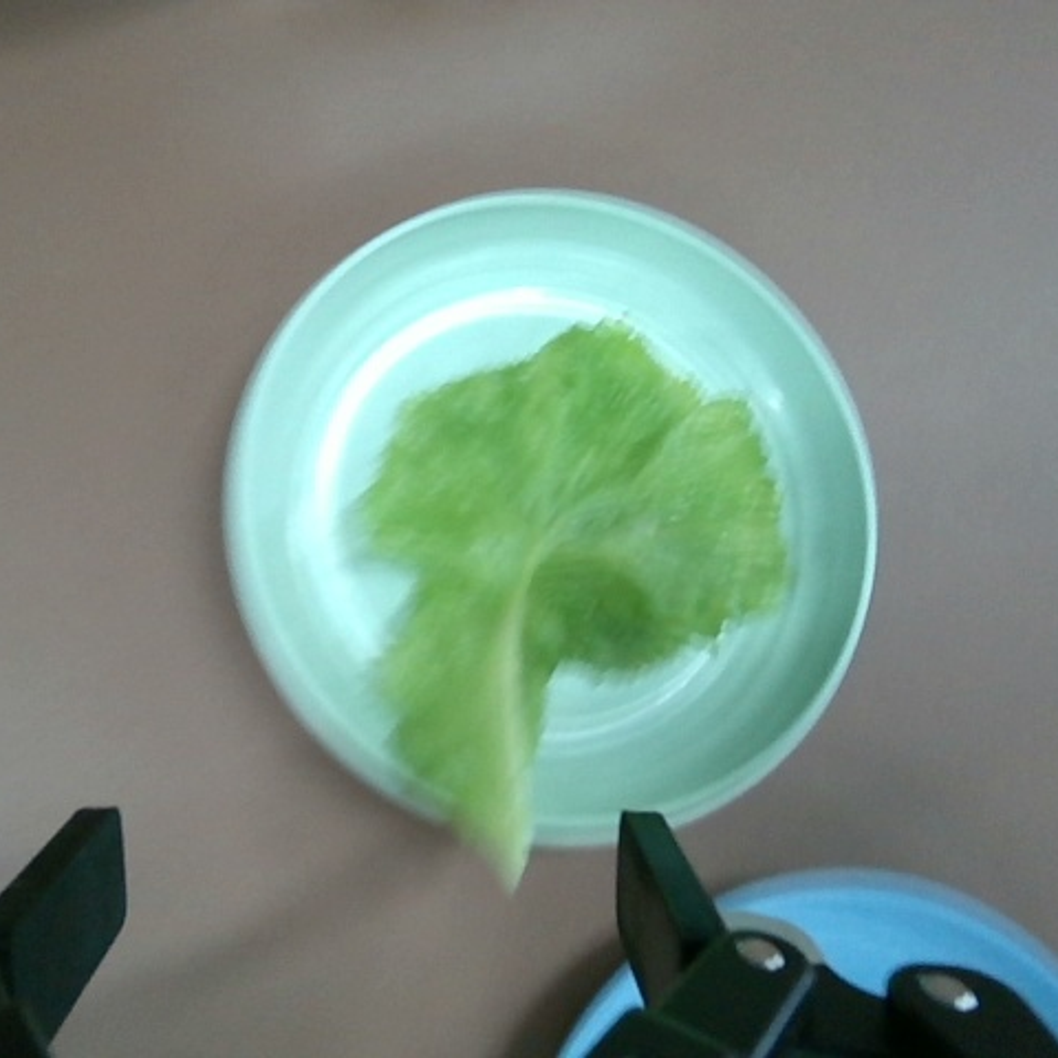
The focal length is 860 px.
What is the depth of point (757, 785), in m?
0.275
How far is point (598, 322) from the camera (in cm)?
28.8
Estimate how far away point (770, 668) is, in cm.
26.4
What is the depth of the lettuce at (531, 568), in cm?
27.5
